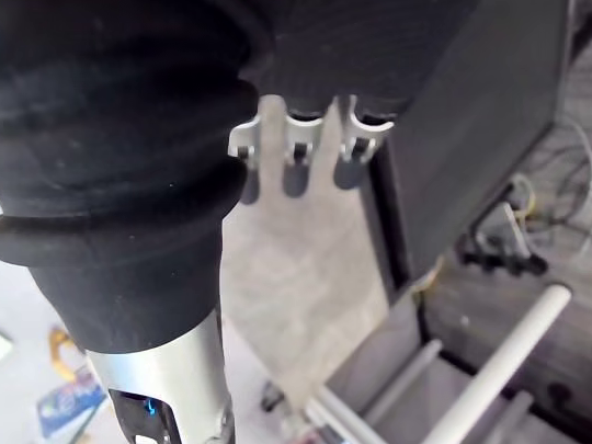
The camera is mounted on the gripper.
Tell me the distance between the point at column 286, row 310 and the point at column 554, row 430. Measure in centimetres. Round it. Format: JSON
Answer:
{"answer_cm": 154}
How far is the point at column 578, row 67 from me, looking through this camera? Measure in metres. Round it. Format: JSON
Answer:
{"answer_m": 0.60}
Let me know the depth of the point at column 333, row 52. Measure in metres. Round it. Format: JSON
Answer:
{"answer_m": 0.07}
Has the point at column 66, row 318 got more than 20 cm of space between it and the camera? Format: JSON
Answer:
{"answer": false}
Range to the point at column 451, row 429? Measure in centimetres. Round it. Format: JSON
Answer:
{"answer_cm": 79}
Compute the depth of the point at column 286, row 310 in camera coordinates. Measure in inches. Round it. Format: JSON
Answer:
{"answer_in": 9}
